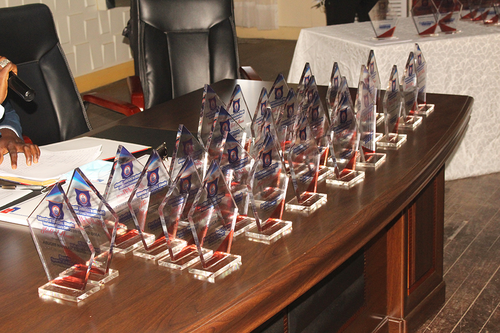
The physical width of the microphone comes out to 0.04 m.
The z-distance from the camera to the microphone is 2.46 m.
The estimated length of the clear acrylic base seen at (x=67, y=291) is 0.13 m.
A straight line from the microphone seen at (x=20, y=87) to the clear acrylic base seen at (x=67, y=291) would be 0.91 m long.
